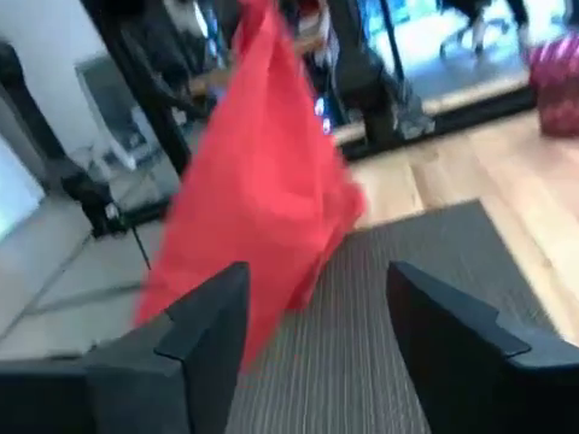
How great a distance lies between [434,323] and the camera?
0.078 m

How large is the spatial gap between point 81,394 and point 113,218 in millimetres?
867

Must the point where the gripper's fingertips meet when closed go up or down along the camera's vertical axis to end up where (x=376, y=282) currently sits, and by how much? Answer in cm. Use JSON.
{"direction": "down", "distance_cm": 5.5}

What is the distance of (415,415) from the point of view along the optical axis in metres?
0.297

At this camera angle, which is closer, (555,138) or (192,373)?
(192,373)

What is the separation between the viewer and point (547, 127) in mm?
543

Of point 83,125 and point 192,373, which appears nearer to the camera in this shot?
point 192,373

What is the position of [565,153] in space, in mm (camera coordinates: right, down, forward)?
(358, -82, 503)

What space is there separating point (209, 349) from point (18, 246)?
4002 mm

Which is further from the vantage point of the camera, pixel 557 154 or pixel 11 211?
pixel 11 211

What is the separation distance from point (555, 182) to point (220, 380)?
514 mm

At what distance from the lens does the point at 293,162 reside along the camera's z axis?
0.852 ft

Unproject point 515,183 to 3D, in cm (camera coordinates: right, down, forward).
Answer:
(28.5, -4.2, 48.9)

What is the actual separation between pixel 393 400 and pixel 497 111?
1.755 feet

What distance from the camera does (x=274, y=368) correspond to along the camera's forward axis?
1.272 feet

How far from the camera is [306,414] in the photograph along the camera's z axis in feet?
1.091

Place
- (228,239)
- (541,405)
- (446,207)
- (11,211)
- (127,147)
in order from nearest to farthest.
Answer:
(541,405) → (228,239) → (446,207) → (127,147) → (11,211)

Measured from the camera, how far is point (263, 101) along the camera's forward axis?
0.830ft

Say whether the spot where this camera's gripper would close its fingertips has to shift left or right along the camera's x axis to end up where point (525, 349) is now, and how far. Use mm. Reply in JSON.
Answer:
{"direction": "right", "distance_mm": 26}

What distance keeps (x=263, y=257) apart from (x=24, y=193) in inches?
165.30

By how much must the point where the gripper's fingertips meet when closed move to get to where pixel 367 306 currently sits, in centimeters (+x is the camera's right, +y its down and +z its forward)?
(7.1, 7.6, 30.3)

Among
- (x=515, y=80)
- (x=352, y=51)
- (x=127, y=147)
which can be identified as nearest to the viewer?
(x=352, y=51)

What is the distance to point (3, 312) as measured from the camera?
2.389 metres

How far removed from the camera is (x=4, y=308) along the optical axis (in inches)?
95.70

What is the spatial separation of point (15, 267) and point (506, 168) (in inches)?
135.56

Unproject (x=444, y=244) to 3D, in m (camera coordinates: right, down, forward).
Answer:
(0.178, 0.031, 0.447)

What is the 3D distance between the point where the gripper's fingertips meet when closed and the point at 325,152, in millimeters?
172
